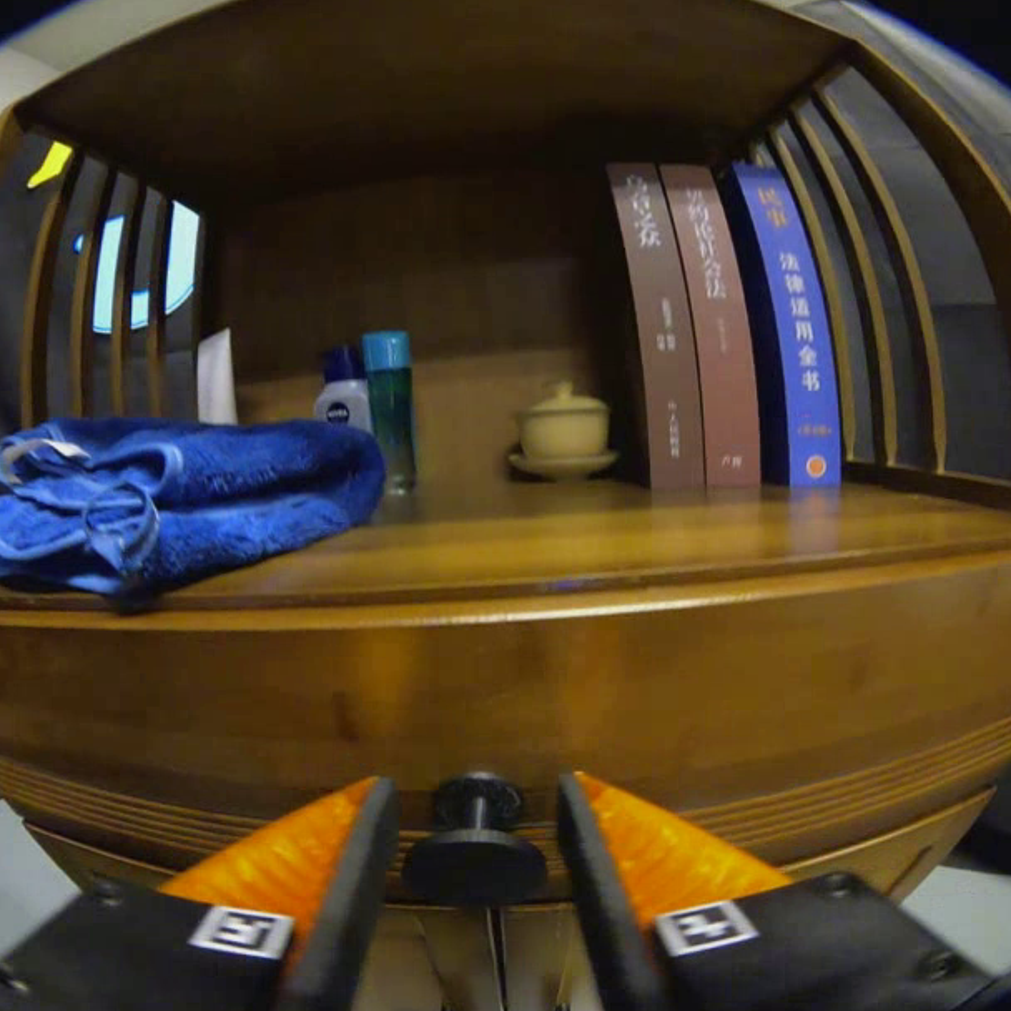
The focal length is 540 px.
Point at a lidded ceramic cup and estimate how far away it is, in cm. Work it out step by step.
Location: (564, 431)
Edge pixels: (519, 430), (607, 430)
Span in the image = 607 − 519 = 88 px
Actual span ≈ 6.6 cm
Distance = focal length × actual span / span in the image = 540 × 6.6 / 88 = 40.5 cm
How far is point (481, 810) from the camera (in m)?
0.13
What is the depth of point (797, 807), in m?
0.14
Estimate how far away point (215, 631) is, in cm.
13.7
